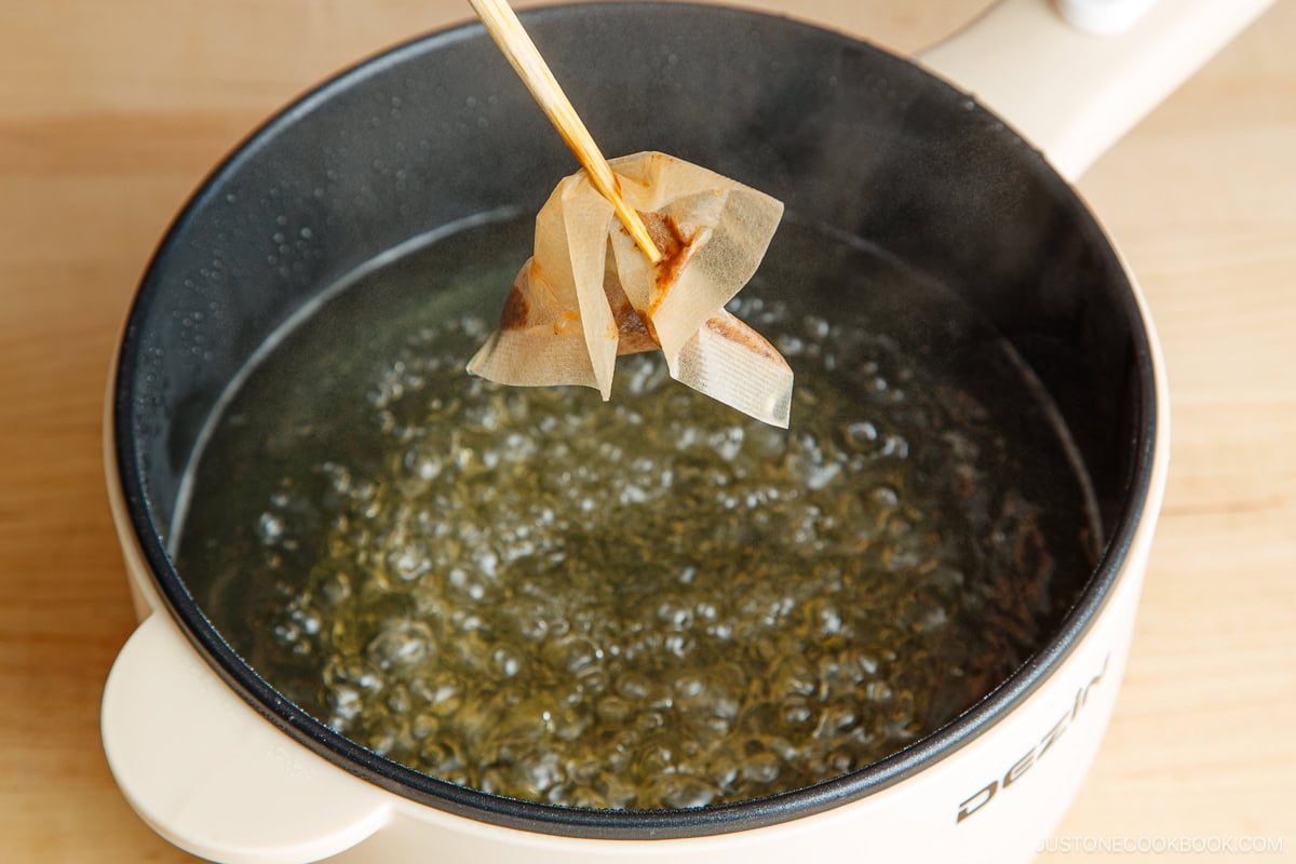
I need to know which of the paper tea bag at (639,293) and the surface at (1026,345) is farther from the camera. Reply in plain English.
The surface at (1026,345) is the more distant one.
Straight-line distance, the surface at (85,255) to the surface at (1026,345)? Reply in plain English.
roughly 24.3 centimetres
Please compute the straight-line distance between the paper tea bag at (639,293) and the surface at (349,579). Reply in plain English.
About 12.4 centimetres, straight-line.
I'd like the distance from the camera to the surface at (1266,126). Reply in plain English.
Its depth is about 59.4 centimetres.
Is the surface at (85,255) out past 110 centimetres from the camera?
No
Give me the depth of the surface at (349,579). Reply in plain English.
I'd say 48.9 centimetres.
